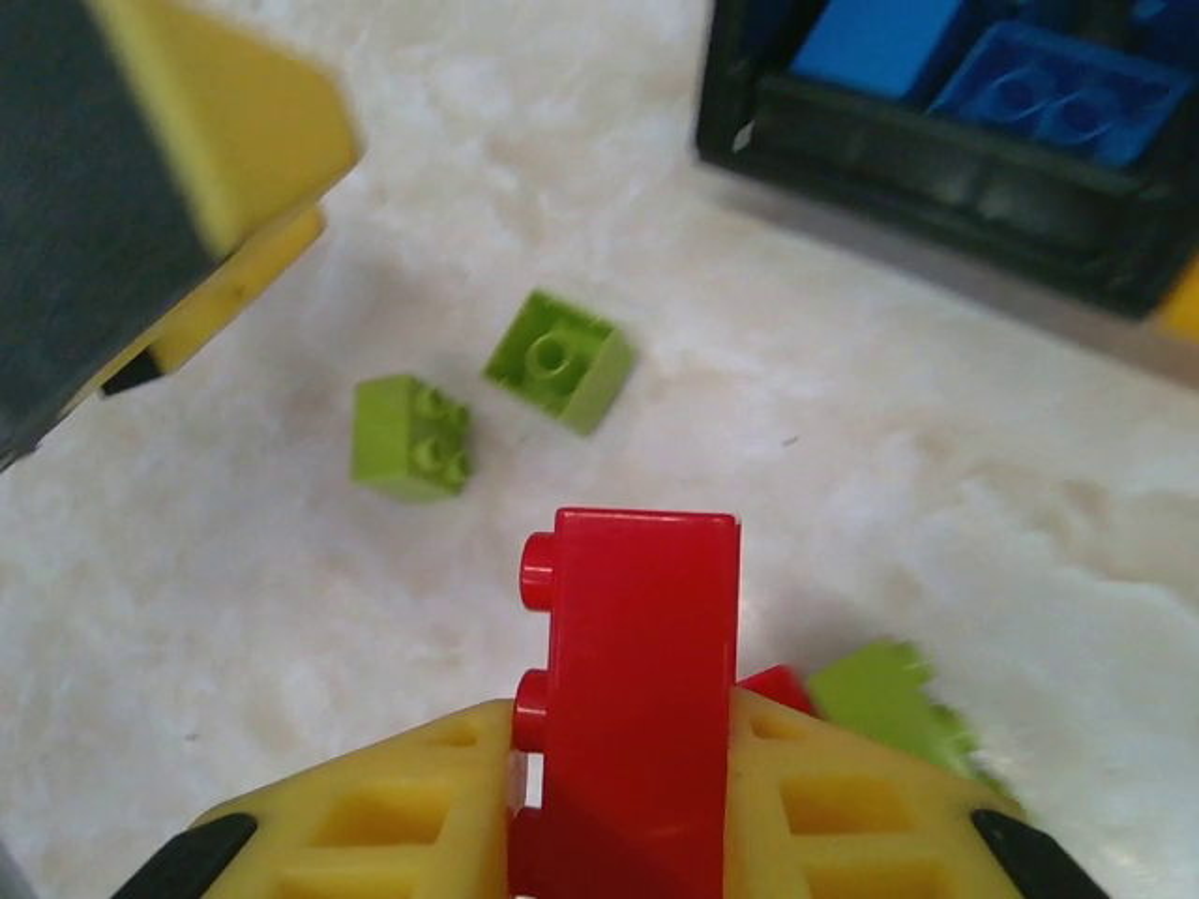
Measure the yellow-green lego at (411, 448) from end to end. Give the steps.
True span ~ 3.9 cm
Edge pixels: (411, 375), (411, 501)
Span in pixels = 501 - 375 = 126 px
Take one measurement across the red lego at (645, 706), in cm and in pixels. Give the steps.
True span ~ 2.2 cm
Edge pixels: (518, 700), (728, 711)
Span in pixels = sqrt((728 - 518)**2 + (711 - 700)**2) = 210 px
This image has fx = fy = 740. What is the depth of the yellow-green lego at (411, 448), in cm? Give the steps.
Depth = focal length * true span / span in pixels = 740 * 3.9 / 126 = 22.9 cm
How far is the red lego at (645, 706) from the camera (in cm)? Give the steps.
Depth = focal length * true span / span in pixels = 740 * 2.2 / 210 = 7.8 cm
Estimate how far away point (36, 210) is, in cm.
8.5
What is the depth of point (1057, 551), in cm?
17.7
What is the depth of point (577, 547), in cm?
7.5
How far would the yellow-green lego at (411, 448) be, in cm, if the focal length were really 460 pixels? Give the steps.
Depth = focal length * true span / span in pixels = 460 * 3.9 / 126 = 14.2 cm
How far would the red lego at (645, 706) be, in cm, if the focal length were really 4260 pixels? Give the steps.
Depth = focal length * true span / span in pixels = 4260 * 2.2 / 210 = 44.6 cm
